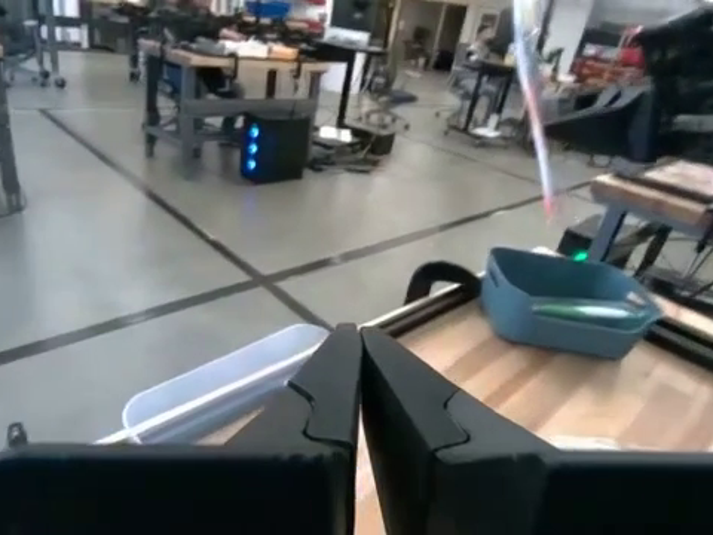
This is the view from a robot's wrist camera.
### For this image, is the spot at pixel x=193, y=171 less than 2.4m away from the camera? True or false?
False

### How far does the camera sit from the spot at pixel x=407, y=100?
About 5.70m from the camera.

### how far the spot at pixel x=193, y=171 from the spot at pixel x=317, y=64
Straight line: 1.28m.

